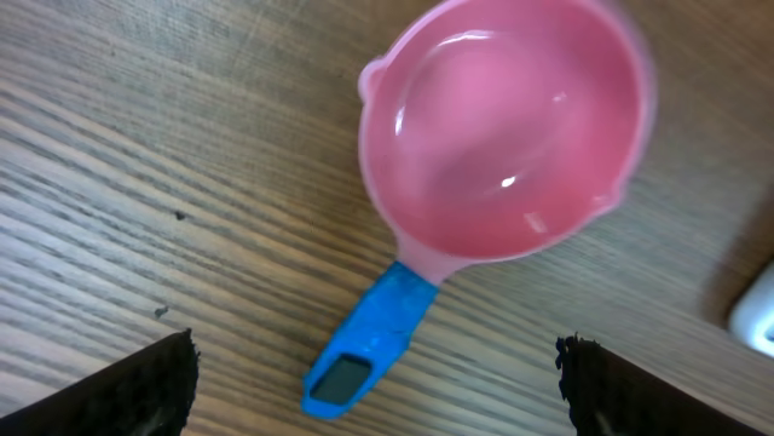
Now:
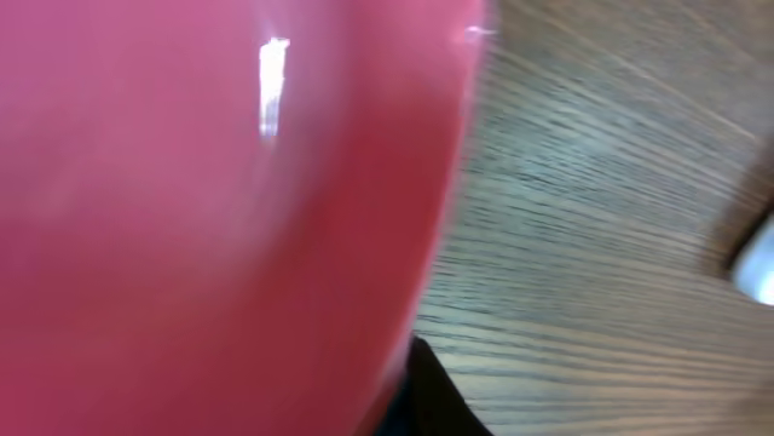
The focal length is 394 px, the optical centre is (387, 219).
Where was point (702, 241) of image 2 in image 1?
[701, 291]
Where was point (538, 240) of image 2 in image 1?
[570, 261]
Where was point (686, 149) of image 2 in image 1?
[679, 217]
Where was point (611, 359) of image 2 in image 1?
hidden
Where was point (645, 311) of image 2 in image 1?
[656, 342]
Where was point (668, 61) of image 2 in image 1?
[659, 158]
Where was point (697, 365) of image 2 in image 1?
hidden
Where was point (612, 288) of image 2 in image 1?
[627, 313]
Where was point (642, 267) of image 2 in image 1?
[651, 301]
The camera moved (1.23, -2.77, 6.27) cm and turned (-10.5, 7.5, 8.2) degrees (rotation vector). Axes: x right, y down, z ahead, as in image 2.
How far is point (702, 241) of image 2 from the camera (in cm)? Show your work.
Match in image 1: (701, 291)
Lens distortion: small
With the camera's turn undone = (701, 291) rotated by (10.5, -7.5, -8.2) degrees = (624, 177)
Disparity in x = 624 − 702 = -78 px
Pixels from centre = 624 − 387 = 237 px
Depth = (focal length × move right − pixels from centre × move ahead) ÷ disparity = (394 × 1.23 − 237 × 6.27) ÷ (-78) = (484.62 − 1485.99) ÷ (-78) = -1001.37 ÷ (-78) = 12.8 cm
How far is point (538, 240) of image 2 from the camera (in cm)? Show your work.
Match in image 1: (570, 261)
Lens distortion: small
With the camera's turn undone = (570, 261) rotated by (10.5, -7.5, -8.2) degrees = (510, 167)
Disparity in y = 167 − 240 = -73 px
Pixels from centre = 167 − 219 = -52 px
Depth = (focal length × move down − pixels from centre × move ahead) ÷ disparity = (394 × (-2.77) − (-52) × 6.27) ÷ (-73) = (-1091.38 − (-326.04)) ÷ (-73) = -765.34 ÷ (-73) = 10.5 cm
